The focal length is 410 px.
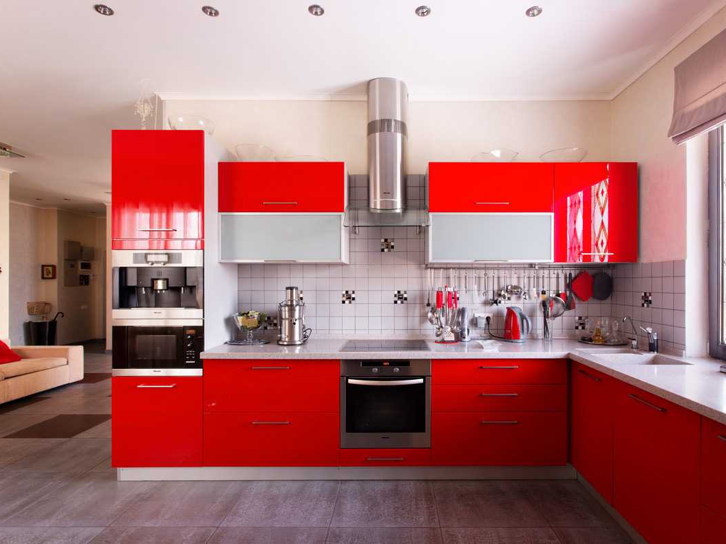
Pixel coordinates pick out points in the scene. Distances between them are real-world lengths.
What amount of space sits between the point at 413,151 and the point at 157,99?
6.61 ft

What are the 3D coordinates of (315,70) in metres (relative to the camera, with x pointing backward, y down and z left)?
(-2.83, -1.38, 0.33)

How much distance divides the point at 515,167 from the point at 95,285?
904 cm

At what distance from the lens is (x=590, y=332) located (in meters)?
3.11

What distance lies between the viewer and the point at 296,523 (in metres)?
2.16

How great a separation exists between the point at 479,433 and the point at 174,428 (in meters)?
1.89

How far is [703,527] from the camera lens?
1546 millimetres

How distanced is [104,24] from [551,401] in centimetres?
341

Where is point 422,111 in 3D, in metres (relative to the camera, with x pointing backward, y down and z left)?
(-3.24, -1.25, -0.46)

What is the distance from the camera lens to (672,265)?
8.38 ft

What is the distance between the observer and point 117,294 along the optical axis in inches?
100.0

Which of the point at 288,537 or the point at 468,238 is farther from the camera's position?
the point at 468,238

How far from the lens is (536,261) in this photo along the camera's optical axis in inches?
111

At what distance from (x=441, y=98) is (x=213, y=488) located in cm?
315

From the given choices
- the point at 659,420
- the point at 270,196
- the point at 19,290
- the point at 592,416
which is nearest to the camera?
the point at 659,420

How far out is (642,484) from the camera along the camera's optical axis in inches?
75.0

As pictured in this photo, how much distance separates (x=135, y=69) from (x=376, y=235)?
2009 millimetres

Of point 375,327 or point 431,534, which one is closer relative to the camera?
point 431,534

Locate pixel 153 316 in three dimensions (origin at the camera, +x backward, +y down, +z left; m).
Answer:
(-2.54, 0.28, 1.30)

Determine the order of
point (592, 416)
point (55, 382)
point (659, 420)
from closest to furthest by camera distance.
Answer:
point (659, 420) < point (592, 416) < point (55, 382)

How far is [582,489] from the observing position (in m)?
2.52

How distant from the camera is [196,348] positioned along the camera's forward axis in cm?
255

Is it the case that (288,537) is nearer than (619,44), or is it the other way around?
(288,537)
